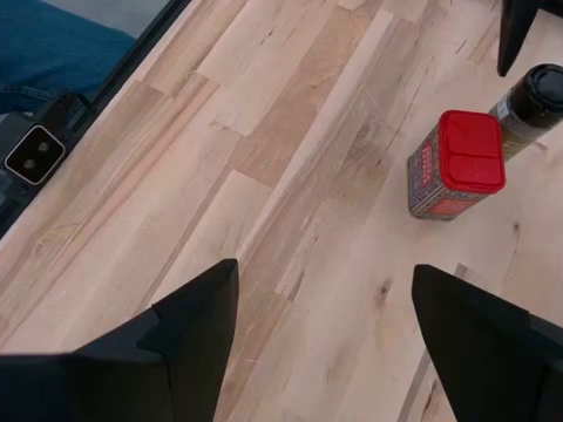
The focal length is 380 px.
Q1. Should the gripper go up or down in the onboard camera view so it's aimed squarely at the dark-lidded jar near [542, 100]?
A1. up

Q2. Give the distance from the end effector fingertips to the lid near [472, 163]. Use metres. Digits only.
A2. 0.22

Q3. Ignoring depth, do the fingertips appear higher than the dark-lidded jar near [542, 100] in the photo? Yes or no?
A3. No

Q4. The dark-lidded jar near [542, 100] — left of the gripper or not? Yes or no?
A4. No

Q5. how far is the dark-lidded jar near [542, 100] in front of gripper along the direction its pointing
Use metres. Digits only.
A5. 0.19

